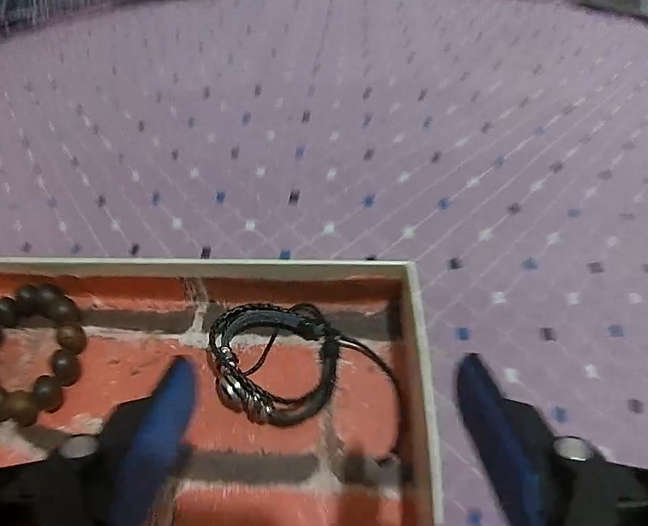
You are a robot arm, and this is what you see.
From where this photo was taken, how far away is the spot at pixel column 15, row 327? Its depth is about 9.2 inches.
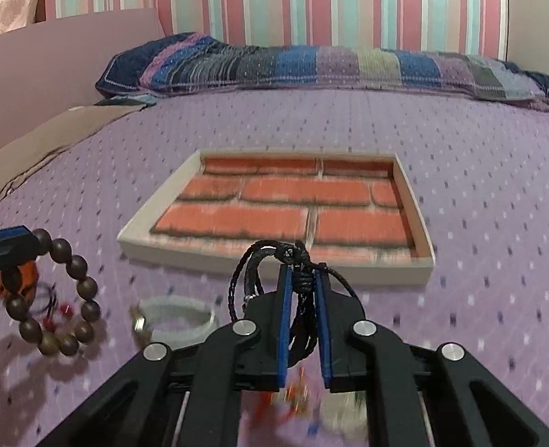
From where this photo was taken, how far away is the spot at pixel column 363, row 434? Its depth is about 5.5 inches.
